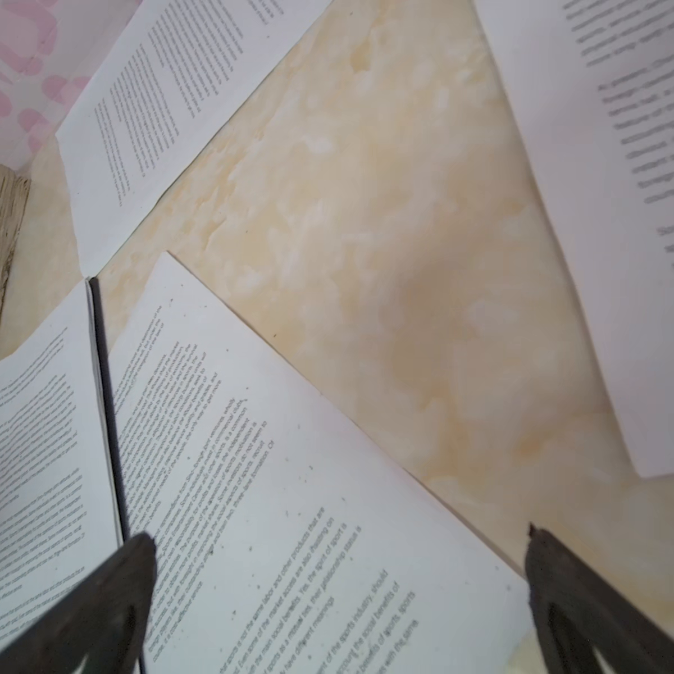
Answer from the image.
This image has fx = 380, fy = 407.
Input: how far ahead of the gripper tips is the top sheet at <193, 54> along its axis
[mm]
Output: 323 millimeters
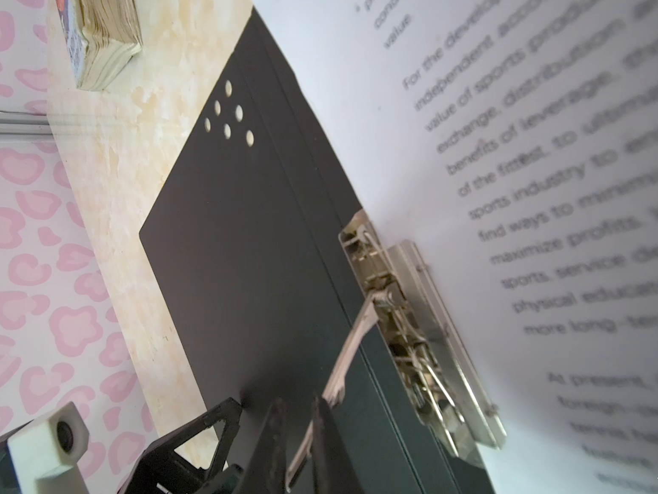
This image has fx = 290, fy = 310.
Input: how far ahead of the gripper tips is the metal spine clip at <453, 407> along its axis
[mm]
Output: 8 millimeters
